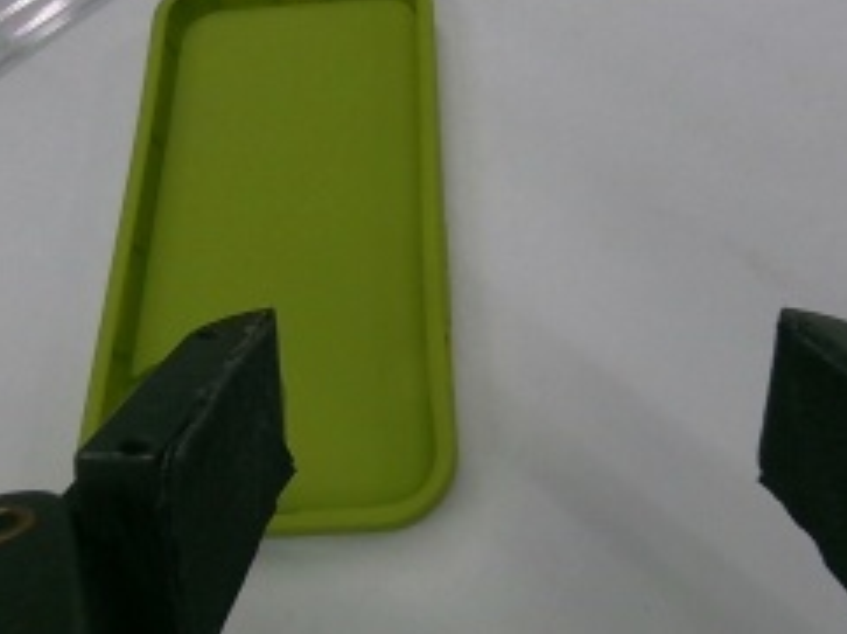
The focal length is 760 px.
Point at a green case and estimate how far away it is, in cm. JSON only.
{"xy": [285, 183], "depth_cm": 19.3}
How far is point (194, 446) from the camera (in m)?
0.073
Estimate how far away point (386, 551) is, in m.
0.155
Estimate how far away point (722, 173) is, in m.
0.191
